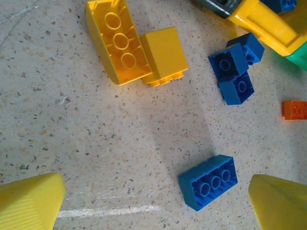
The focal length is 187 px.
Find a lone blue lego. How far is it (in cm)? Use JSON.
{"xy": [209, 181], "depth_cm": 19.4}
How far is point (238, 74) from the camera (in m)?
0.202
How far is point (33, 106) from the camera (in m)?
0.135
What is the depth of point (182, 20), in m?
0.202
